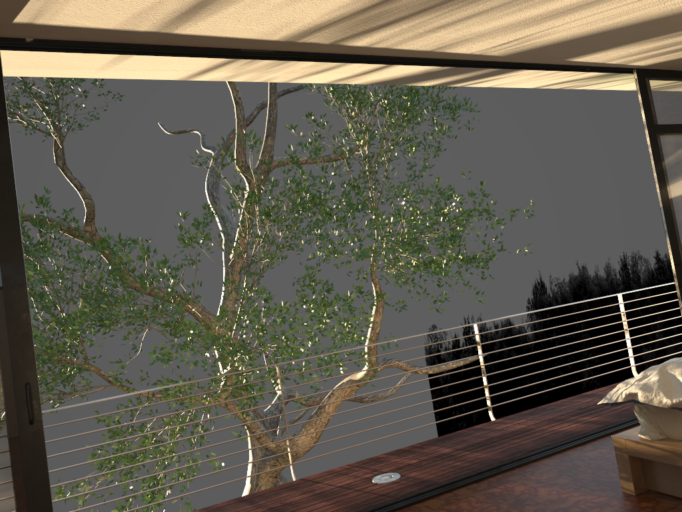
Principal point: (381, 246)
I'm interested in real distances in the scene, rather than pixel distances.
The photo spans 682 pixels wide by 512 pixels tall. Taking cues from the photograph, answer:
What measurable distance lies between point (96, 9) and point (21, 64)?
99 cm

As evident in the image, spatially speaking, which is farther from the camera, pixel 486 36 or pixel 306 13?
pixel 486 36

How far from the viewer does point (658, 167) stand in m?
4.36

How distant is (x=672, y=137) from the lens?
14.7ft

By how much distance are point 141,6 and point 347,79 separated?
184 cm

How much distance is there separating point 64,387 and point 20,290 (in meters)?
6.48

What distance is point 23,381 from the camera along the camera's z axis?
244 centimetres

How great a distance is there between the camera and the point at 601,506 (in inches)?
107

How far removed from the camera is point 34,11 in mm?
2312

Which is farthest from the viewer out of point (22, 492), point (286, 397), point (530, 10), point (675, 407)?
point (286, 397)

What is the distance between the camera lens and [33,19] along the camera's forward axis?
2.39m

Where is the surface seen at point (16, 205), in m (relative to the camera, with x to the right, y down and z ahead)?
(-1.56, -0.18, 2.51)

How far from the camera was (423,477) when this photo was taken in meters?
3.52

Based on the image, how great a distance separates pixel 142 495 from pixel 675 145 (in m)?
6.21

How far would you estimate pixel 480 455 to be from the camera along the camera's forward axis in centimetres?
376

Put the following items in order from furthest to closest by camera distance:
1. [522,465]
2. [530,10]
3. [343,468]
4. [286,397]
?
[286,397]
[343,468]
[522,465]
[530,10]

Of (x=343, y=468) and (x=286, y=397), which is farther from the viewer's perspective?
(x=286, y=397)

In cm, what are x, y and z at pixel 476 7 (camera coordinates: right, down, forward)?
(44, -110, 271)

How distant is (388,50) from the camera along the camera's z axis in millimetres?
3314

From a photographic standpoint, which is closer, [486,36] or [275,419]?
[486,36]

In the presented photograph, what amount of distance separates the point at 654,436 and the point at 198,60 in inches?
117

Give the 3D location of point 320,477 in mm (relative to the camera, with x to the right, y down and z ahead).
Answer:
(-409, 1503, 3853)

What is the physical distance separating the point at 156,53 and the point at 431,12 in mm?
1378
